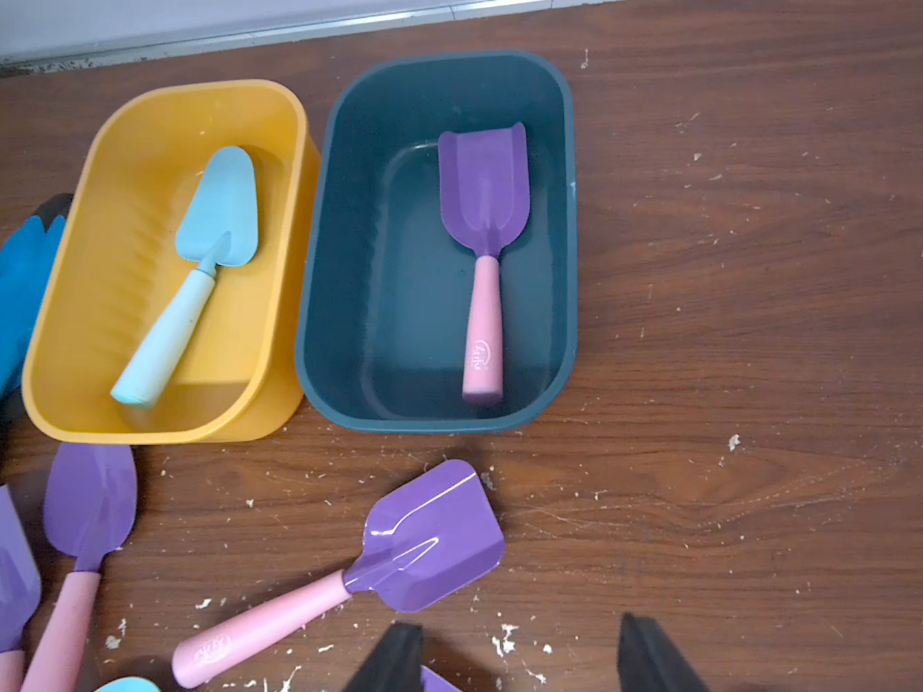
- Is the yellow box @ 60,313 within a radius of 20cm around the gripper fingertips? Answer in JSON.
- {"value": false}
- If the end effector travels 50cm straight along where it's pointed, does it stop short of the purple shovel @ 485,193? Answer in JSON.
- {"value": false}
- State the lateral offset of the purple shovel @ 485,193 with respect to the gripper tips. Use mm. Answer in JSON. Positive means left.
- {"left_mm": 13}
